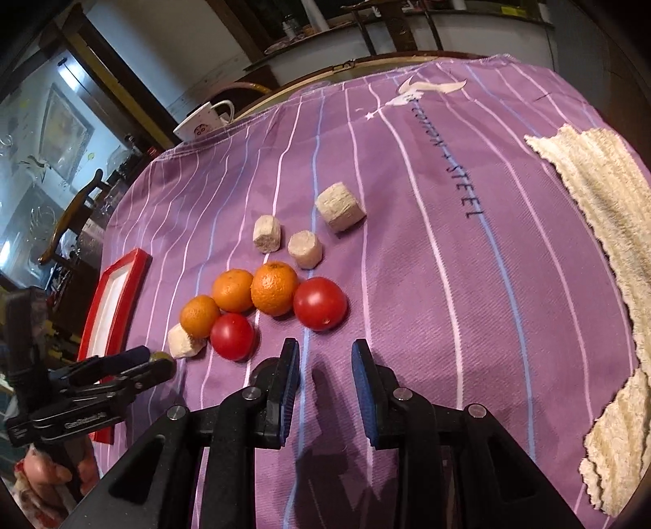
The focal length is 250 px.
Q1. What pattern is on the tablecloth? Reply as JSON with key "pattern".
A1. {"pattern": "stripes"}

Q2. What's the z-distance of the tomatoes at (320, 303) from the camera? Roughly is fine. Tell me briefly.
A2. 5 inches or so.

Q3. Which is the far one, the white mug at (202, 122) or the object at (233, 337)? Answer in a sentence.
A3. The white mug is the farther one.

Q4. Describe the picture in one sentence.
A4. Black gripper jaws reach over a table with a purple cloth, where small orange fruits, red tomatoes and pale chunky blocks are grouped, with a mug at the far edge and a cream textured cloth on the right.

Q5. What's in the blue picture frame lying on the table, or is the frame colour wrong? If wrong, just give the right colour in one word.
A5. Red

